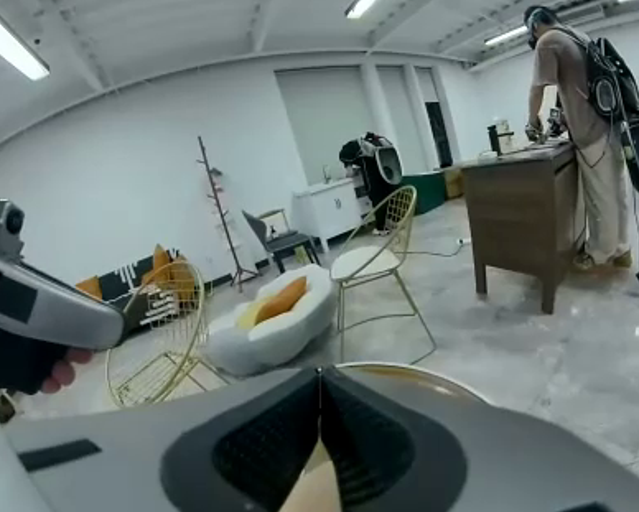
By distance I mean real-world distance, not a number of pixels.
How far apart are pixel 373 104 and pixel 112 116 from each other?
12.300 feet

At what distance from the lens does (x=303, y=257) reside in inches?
113.46

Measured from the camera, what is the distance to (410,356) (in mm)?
1101

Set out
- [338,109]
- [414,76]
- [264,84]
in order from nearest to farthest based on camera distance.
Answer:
[264,84], [338,109], [414,76]

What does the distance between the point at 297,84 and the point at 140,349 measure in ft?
12.384

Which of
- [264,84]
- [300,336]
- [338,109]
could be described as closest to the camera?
[300,336]

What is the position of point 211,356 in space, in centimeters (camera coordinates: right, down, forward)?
(-56.8, 53.5, 121.3)

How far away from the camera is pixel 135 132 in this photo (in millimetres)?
2333

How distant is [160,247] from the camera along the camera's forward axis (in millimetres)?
2375

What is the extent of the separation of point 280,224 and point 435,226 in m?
1.840

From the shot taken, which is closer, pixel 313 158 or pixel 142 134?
pixel 142 134

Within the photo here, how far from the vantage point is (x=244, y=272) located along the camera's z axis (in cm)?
296.7

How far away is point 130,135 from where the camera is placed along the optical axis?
7.599 feet

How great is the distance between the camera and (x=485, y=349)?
96.6 centimetres

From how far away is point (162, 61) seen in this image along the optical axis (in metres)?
2.162

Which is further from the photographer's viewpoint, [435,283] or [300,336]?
[435,283]

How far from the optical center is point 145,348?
1868 millimetres

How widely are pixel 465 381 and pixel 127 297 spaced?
287.0 cm

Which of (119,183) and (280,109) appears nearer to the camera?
(119,183)

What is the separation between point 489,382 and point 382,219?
2.500 meters

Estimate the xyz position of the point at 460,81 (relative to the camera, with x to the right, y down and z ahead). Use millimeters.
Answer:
(3016, -3693, 4196)

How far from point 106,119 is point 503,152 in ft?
12.648

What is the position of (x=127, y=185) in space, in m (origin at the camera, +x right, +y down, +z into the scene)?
(-2.225, -0.802, 2.398)
